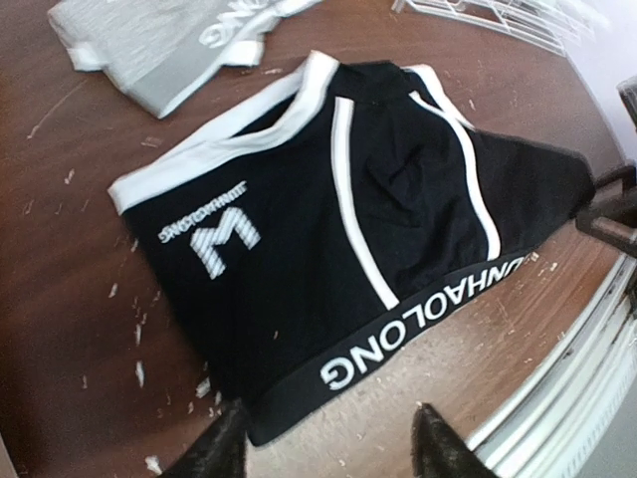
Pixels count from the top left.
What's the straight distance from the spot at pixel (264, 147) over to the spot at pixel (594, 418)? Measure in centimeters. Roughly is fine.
43 centimeters
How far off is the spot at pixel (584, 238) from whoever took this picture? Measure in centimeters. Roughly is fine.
31 centimeters
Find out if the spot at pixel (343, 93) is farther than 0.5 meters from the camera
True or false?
False
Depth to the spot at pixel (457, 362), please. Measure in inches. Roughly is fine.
9 inches
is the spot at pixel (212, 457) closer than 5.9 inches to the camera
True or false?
True
